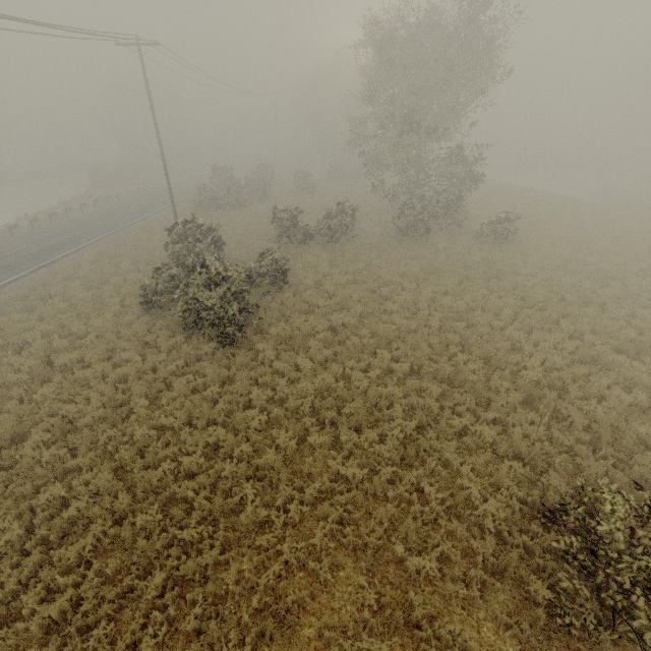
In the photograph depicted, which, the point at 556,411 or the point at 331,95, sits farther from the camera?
the point at 331,95

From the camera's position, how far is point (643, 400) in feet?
32.7

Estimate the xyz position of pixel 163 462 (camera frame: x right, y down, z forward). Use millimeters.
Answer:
(-3987, 3362, 8000)

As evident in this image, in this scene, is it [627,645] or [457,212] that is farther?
[457,212]

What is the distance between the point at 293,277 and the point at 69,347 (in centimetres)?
1058

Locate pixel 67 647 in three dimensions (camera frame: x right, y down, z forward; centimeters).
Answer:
(-430, 536, 542)

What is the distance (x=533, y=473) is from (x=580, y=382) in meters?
4.48

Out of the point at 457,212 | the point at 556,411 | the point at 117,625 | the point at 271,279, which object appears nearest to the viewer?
the point at 117,625

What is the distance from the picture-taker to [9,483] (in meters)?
8.27

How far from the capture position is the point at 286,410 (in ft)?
33.2

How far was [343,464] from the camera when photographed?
8547 millimetres

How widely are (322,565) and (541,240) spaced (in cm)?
2483

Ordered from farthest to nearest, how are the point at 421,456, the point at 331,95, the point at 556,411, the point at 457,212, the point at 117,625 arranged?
the point at 331,95
the point at 457,212
the point at 556,411
the point at 421,456
the point at 117,625

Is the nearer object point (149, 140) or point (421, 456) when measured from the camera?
point (421, 456)

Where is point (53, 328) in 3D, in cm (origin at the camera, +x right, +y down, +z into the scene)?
(-1147, 11, 1372)

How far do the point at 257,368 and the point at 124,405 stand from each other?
14.3ft

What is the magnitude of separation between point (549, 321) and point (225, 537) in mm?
14321

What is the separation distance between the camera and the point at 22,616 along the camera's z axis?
5988 millimetres

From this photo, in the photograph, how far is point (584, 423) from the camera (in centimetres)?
887

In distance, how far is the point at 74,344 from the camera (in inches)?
515

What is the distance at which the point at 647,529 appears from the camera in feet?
15.5

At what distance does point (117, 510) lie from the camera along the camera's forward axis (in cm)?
727
